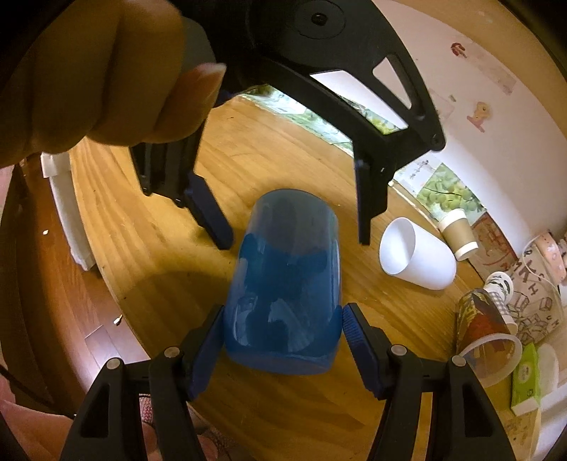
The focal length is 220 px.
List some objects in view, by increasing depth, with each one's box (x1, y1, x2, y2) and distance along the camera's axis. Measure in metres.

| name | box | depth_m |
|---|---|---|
| white cup | [379, 217, 456, 290] | 0.195 |
| brown paper cup | [438, 209, 479, 261] | 0.319 |

